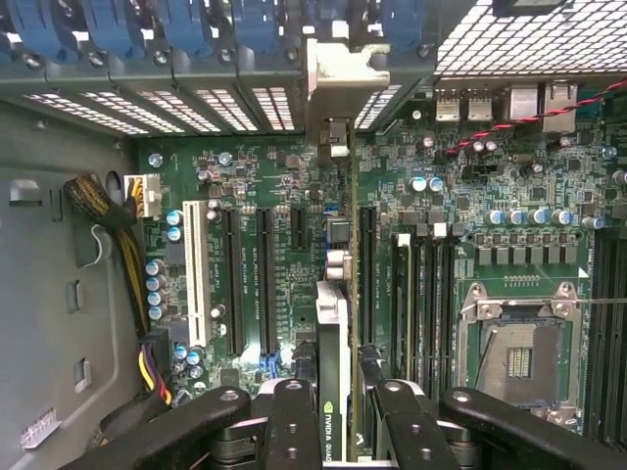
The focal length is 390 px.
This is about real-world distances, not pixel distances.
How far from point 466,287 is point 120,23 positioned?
218 mm

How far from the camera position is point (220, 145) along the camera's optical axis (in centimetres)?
23.1

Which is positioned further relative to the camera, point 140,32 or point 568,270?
point 568,270

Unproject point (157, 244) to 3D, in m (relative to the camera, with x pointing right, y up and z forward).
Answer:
(-0.095, -0.003, 0.236)

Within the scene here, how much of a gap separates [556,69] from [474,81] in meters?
0.037

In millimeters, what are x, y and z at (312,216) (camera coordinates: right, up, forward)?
(0, 14, 234)

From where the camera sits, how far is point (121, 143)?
0.223m

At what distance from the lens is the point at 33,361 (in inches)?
6.04

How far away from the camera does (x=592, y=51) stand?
0.160 metres

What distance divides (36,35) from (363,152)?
164 mm

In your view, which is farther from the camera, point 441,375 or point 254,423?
point 441,375

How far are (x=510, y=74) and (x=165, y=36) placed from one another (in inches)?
6.40

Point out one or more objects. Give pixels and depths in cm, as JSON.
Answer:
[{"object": "silver bent-metal bracket", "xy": [338, 73], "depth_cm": 11.6}, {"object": "gpu", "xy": [334, 333], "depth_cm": 13.6}, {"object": "square steel-framed socket", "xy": [524, 356], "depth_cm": 24.1}]

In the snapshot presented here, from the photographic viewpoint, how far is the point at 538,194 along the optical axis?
23.1 cm

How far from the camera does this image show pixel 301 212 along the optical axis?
224 millimetres

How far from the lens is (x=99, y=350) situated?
200 millimetres

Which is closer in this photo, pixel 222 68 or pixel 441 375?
pixel 222 68

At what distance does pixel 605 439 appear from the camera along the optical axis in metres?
0.244
